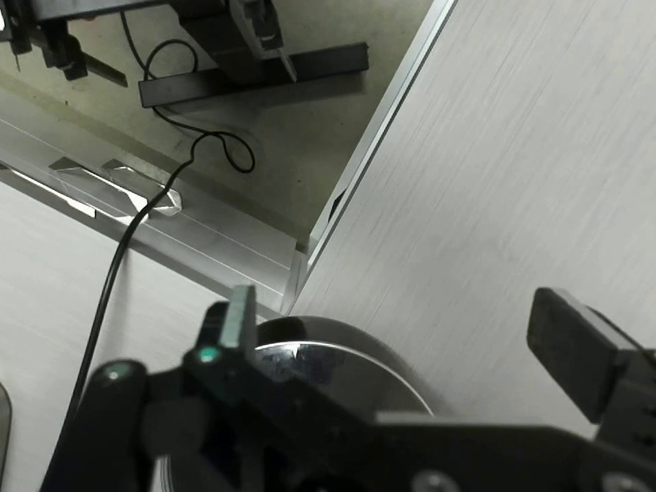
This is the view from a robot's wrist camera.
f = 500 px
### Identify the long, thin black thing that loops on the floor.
It is a black cable.

### What's the distance from my viewpoint to the point at (25, 115)?
111.6 centimeters.

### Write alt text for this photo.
A view past a black gripper shows pale grey counters, a shiny round object, and a black cable running down to the floor.

### Distance of the spot at (363, 383) from the lens?
42.5 centimeters.

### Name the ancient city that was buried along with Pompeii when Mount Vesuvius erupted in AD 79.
Herculaneum

### The point at (62, 415) or the point at (603, 71): which one is nearer the camera?
The point at (603, 71).

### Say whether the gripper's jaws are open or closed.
The gripper's jaws are open, with a wide gap between them.

